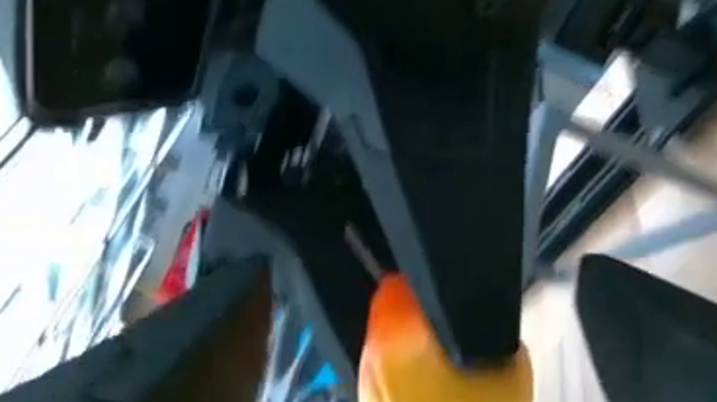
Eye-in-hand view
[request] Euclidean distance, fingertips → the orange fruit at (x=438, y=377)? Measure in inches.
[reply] 0.6 in away.
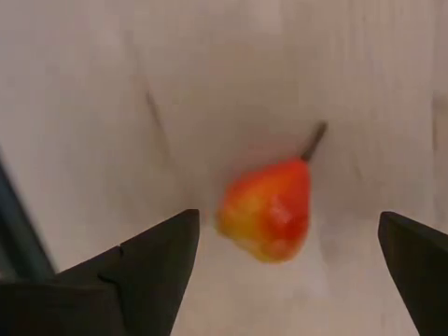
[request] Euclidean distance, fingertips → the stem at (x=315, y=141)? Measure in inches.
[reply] 1.2 in away.
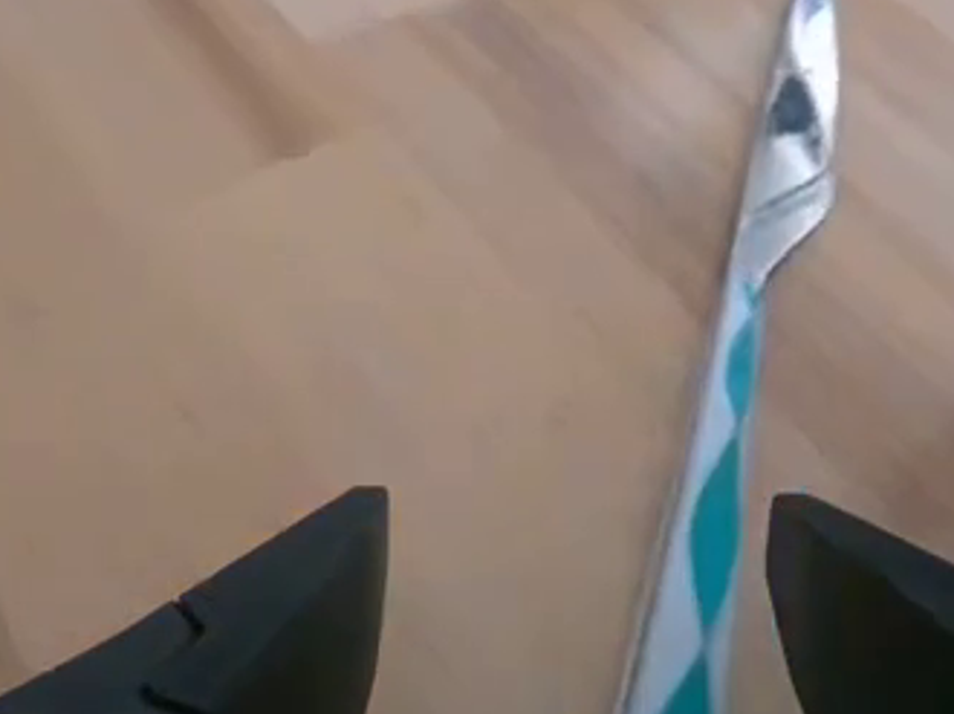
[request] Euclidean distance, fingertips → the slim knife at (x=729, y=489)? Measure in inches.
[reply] 1.5 in away.
